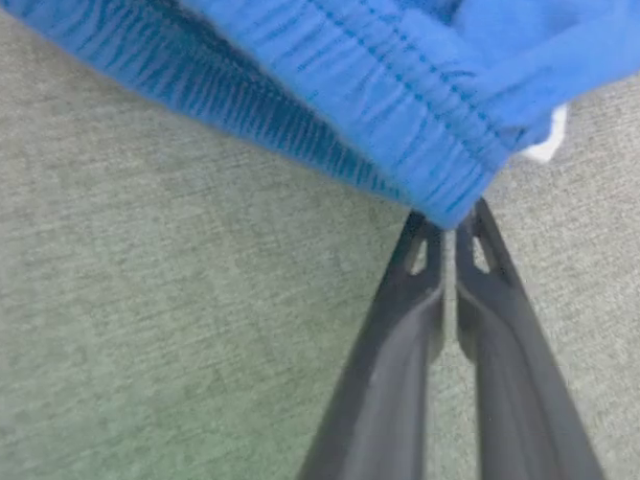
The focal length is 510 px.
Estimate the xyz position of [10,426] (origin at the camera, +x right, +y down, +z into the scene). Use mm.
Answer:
(-52, 31, 103)

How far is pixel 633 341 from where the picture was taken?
0.121 metres

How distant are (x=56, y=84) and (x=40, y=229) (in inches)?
1.12

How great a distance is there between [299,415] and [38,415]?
4.5 cm

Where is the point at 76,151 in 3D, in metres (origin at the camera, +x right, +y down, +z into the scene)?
(-0.046, -0.018, 0.108)

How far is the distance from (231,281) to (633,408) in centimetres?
10.1

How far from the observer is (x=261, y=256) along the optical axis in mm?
110

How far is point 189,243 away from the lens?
0.357ft

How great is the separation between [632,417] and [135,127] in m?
0.132

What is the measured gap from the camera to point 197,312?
108 mm

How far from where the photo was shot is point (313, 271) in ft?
0.365

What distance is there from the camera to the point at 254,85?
106mm

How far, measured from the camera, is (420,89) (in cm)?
8.3

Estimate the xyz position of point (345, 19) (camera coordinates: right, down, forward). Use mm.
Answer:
(4, -36, 81)

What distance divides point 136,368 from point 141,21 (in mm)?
65

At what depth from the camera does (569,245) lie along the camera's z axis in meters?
0.120

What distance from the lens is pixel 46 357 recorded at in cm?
10.5

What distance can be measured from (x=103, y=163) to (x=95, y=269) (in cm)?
2.0
